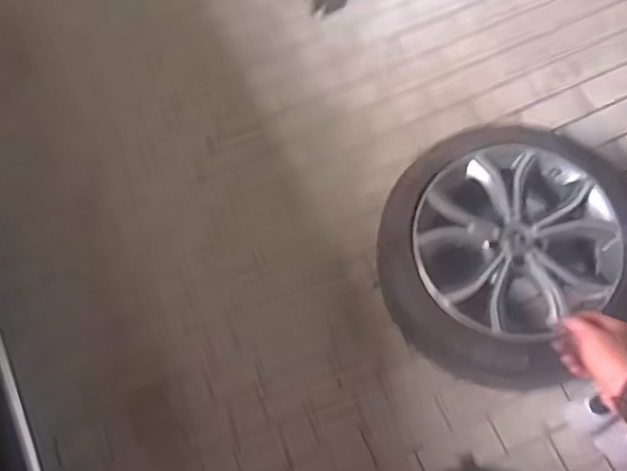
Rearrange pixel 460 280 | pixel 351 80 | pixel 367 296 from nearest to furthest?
1. pixel 460 280
2. pixel 367 296
3. pixel 351 80

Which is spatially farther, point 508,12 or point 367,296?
point 508,12

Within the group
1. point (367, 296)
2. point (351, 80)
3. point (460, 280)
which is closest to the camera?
point (460, 280)

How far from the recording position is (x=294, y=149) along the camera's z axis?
194.2cm

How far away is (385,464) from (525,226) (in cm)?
67.1

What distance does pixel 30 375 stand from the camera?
1.713m

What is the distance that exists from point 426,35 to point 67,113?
1.123m

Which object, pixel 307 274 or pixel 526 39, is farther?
pixel 526 39

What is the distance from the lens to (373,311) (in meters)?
1.722

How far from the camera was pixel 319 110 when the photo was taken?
6.386ft

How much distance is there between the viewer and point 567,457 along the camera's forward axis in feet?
5.222

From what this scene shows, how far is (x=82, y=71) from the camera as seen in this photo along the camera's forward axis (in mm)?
2039

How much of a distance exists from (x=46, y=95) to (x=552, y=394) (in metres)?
1.657

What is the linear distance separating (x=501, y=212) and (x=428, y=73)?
22.99 inches

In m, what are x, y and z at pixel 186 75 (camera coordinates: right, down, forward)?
(-0.392, -0.495, 2.036)

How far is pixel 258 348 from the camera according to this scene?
1.737m

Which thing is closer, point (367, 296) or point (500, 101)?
point (367, 296)

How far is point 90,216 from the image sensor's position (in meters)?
1.954

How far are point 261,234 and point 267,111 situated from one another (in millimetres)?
386

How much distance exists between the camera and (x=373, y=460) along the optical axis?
163.0 cm

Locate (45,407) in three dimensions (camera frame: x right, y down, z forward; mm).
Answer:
(-669, 429, 1689)

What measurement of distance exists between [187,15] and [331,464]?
1.381 metres

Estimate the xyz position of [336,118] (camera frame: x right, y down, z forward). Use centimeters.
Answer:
(6.6, -34.3, 193.0)
